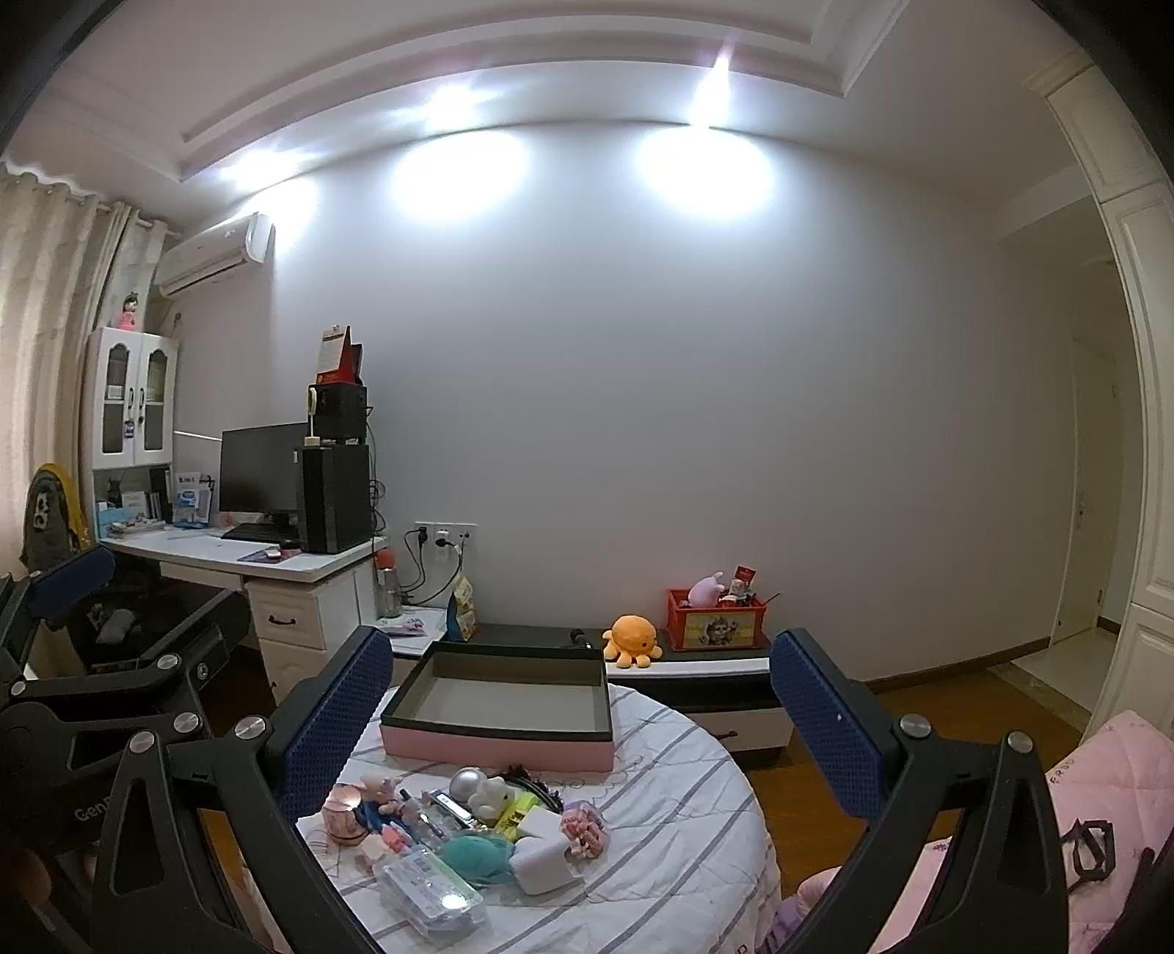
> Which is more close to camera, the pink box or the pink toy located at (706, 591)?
The pink box
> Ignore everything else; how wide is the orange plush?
About 0.16 m
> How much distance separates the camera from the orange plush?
About 1.40 m
